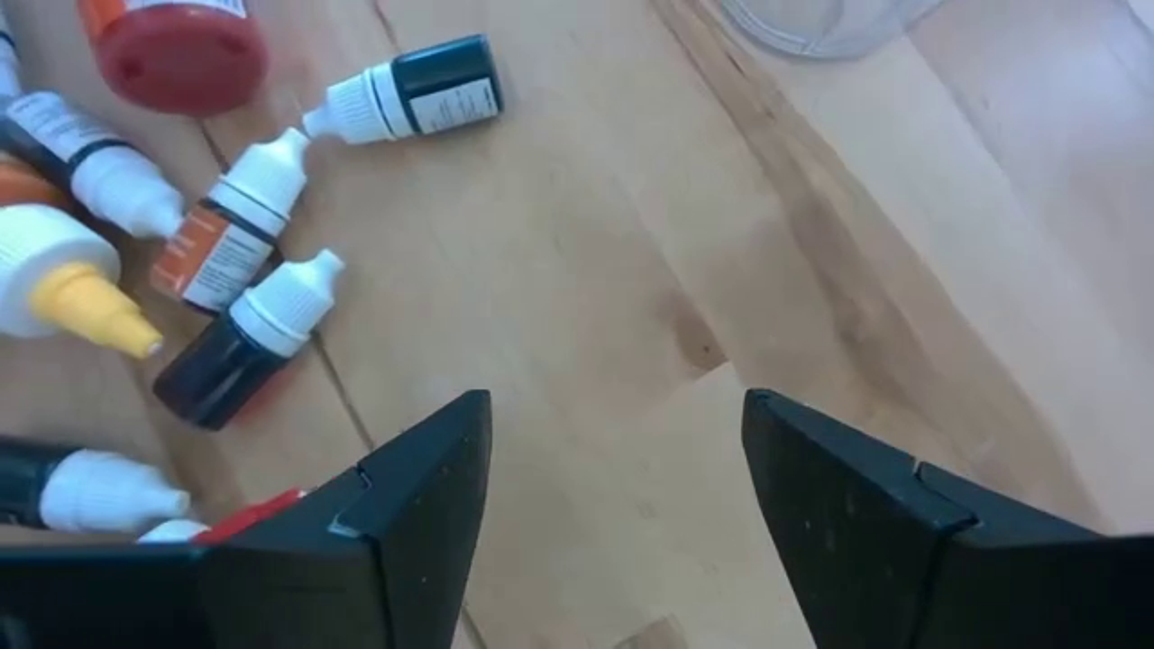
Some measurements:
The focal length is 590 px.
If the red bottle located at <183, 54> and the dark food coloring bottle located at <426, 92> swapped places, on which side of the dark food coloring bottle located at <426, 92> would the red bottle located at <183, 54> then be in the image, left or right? Right.
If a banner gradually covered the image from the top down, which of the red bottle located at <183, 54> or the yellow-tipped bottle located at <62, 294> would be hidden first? The red bottle.
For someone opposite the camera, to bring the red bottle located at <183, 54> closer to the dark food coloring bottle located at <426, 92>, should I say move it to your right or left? Left.
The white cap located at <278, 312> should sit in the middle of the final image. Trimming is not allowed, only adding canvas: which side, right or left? Left.
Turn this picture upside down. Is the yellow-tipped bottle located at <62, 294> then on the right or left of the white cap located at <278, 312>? Right.
